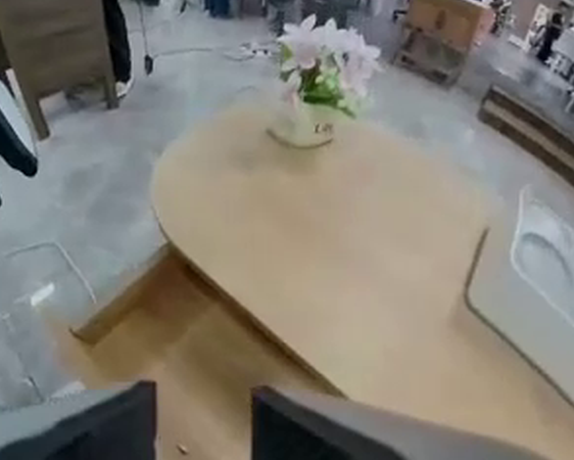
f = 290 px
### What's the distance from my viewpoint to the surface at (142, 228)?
Roughly 894 millimeters from the viewpoint.

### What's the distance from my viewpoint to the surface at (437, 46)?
Roughly 2457 millimeters from the viewpoint.

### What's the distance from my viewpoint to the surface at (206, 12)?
Roughly 3024 millimeters from the viewpoint.

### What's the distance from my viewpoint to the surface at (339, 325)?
Roughly 318 millimeters from the viewpoint.

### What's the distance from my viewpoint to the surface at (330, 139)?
Roughly 545 millimeters from the viewpoint.

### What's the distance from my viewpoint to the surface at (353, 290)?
Roughly 352 millimeters from the viewpoint.

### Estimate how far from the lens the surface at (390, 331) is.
It's about 327 millimeters away.

